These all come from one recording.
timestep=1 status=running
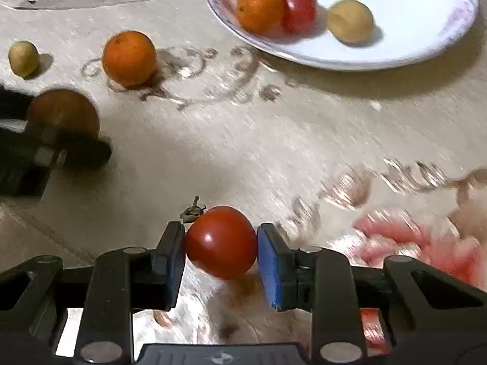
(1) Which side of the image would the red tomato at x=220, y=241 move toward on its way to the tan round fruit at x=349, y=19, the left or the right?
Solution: right
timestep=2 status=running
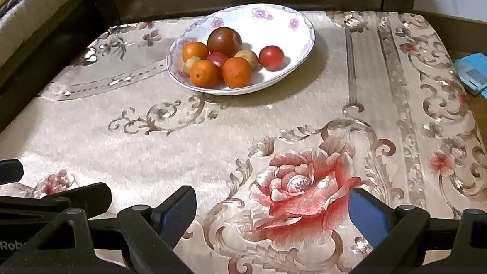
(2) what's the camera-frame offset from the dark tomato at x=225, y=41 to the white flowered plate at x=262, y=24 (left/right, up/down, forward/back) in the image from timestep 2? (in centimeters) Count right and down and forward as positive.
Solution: (+4.1, -3.9, +5.8)
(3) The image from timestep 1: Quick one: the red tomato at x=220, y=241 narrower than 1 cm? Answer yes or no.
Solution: no
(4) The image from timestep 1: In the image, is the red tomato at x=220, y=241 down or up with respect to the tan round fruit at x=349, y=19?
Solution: down
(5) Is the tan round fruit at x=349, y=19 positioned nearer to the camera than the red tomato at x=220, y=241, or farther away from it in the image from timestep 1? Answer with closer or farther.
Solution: farther
